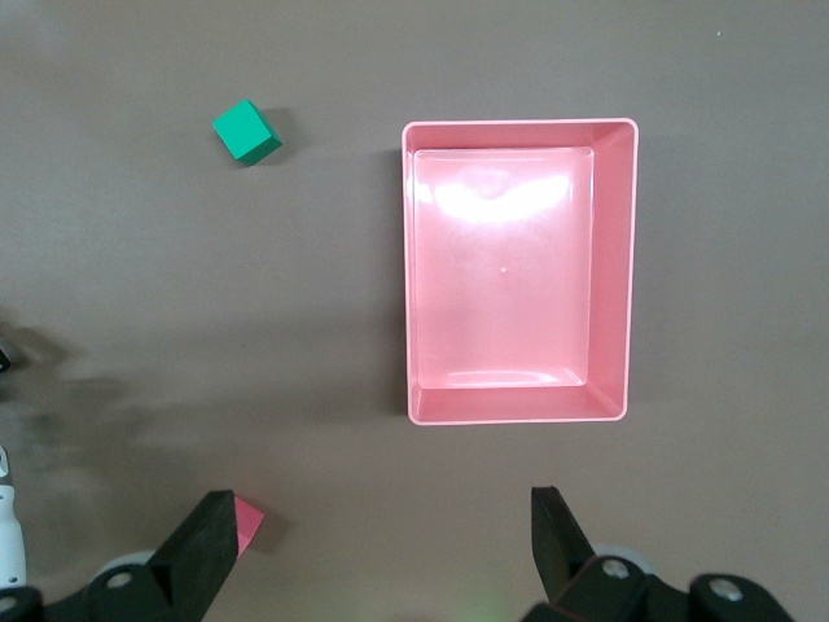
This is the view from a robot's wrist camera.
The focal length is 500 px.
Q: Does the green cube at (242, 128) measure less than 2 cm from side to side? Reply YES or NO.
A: NO
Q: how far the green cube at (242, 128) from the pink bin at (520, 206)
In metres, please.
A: I get 0.334 m.
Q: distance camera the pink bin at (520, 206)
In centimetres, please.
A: 61.4 cm from the camera.
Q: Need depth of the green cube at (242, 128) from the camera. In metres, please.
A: It's 0.554 m away.
